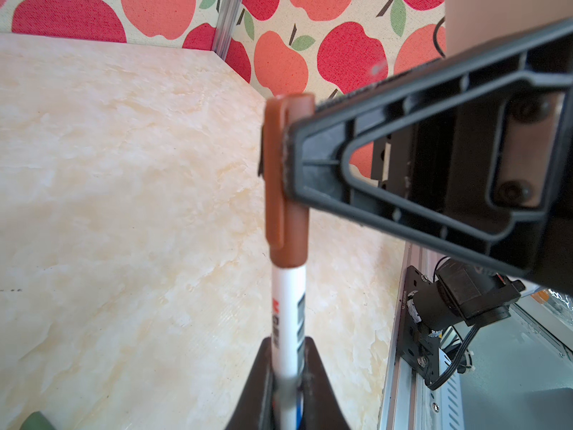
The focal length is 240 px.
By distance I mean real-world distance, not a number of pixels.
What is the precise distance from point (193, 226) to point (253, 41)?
1.995 feet

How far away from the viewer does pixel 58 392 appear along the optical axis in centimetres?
17.7

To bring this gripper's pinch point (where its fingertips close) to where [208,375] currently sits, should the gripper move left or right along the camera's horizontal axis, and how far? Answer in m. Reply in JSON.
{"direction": "left", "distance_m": 0.072}

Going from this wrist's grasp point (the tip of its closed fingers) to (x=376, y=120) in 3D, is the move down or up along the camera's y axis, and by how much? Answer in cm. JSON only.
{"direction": "up", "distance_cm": 7.0}

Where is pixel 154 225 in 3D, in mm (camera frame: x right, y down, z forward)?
(-158, 11, 288)

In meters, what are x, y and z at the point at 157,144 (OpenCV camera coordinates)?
(-0.197, -0.101, 0.365)

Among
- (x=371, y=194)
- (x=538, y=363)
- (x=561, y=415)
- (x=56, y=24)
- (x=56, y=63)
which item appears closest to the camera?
(x=371, y=194)

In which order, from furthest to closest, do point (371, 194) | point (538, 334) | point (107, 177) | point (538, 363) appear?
point (538, 334)
point (538, 363)
point (107, 177)
point (371, 194)

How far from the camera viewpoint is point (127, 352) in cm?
20.9

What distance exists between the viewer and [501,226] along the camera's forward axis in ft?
0.223

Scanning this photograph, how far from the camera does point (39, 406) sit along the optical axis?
0.170 metres

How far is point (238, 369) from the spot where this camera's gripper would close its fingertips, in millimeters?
181

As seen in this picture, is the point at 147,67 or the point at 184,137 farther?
the point at 147,67

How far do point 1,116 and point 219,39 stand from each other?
1.919 feet

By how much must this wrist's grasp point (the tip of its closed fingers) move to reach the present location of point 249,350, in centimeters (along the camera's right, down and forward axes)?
(-3.9, 8.5, 16.3)

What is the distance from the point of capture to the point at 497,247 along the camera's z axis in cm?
7.4

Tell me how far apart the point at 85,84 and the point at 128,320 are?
353 millimetres

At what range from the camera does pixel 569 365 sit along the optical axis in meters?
0.594

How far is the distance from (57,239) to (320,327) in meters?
0.300

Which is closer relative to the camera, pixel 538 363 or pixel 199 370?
pixel 199 370

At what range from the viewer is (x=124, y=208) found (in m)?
0.282

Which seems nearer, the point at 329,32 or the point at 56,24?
the point at 56,24

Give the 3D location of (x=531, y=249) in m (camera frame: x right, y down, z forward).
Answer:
(0.072, 0.009, 0.071)

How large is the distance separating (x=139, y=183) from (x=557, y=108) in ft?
1.187

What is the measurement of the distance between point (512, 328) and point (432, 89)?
2.502 feet

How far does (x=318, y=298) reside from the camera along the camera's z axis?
0.343 metres

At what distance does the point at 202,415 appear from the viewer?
0.209 m
